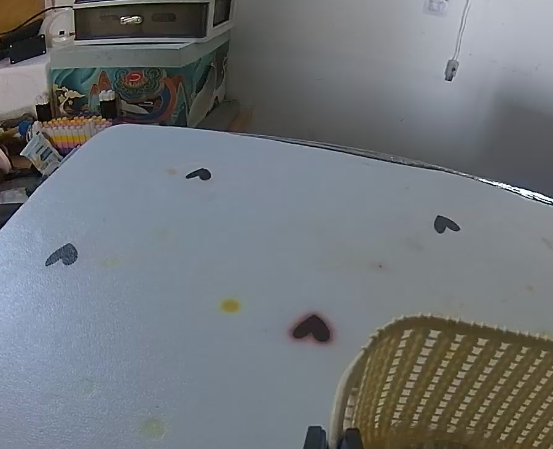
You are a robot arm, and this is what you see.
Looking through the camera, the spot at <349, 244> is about 39.0 cm away.
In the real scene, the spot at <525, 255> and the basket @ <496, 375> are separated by 25.7 cm, point to point.
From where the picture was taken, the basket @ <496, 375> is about 19.2 cm away.
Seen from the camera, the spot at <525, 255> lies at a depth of 40.4 cm.
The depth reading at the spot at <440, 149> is 115.3 cm.
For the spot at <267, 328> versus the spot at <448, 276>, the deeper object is the spot at <448, 276>.
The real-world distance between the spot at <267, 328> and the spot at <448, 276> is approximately 16.5 cm.
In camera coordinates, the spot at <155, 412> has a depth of 25.1 cm.
